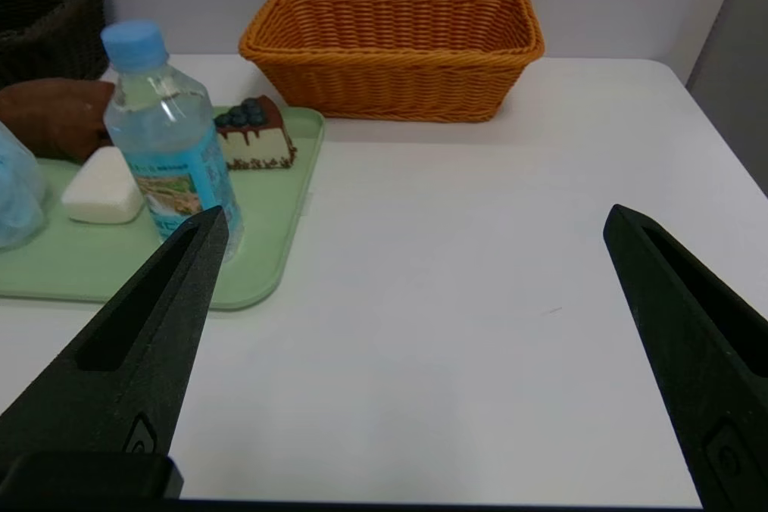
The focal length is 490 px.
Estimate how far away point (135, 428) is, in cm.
7.2
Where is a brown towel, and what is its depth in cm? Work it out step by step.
Pixel: (50, 109)
Edges: (46, 157), (51, 78)
Size in the image = sqrt((51 - 46)^2 + (157 - 78)^2) = 79 px
Real size ≈ 7.8 cm
Depth = focal length * real size / size in the image = 490 * 7.8 / 79 = 48.4 cm
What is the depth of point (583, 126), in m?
0.51
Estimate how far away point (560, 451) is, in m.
0.27
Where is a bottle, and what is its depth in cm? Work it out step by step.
Pixel: (160, 126)
Edges: (123, 154), (215, 130)
Size in the image = sqrt((215 - 123)^2 + (154 - 130)^2) = 95 px
Real size ≈ 5.8 cm
Depth = focal length * real size / size in the image = 490 * 5.8 / 95 = 29.9 cm
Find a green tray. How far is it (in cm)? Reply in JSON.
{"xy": [80, 259], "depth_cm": 39.0}
